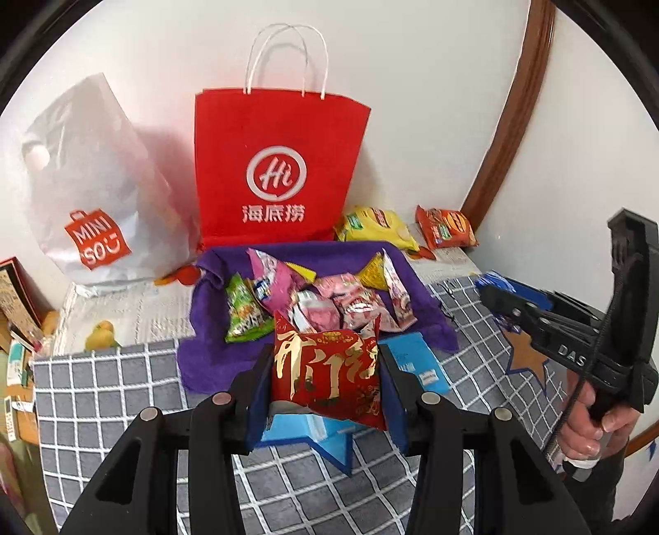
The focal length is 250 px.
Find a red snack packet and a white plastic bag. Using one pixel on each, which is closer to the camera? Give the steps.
Red snack packet: at (321, 372), depth ≈ 9.3 cm
White plastic bag: at (124, 231), depth ≈ 24.6 cm
Comparison: 9.3 < 24.6
Answer: red snack packet
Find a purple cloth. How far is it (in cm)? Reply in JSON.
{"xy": [209, 363], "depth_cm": 23.8}
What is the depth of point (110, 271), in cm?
27.2
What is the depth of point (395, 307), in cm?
36.8
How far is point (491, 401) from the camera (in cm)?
29.8
